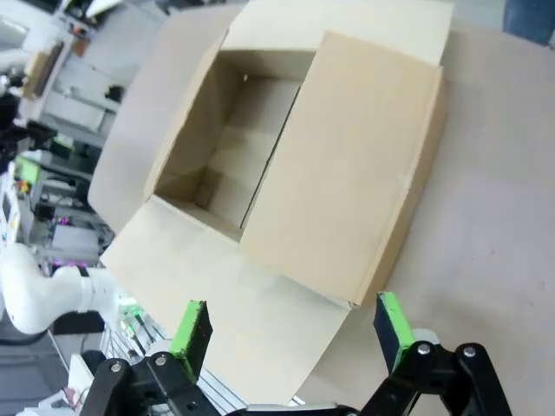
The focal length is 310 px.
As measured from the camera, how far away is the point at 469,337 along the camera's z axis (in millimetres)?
292

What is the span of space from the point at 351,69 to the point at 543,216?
27.2cm

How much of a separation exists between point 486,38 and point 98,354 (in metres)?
1.56

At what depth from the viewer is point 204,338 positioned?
5.05 inches

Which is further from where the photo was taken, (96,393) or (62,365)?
(62,365)

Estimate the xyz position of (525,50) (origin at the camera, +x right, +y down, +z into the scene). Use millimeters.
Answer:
(338, -226, 287)

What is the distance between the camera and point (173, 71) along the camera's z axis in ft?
2.14

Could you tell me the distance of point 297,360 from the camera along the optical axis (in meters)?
0.26

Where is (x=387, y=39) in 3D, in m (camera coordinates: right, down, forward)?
(0.120, -0.195, 0.294)

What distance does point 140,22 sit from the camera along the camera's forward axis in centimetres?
270.9

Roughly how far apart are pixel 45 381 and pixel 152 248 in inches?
135.47

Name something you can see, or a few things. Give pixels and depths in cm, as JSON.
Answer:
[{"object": "box", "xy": [348, 174], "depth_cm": 26.6}]

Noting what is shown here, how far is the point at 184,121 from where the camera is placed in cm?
44.7

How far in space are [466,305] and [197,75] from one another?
496 millimetres

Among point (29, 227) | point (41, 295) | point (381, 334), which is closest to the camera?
point (381, 334)

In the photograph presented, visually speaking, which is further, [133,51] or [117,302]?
[133,51]

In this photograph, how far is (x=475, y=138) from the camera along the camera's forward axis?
1.051 feet

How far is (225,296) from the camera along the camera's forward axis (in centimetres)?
32.1
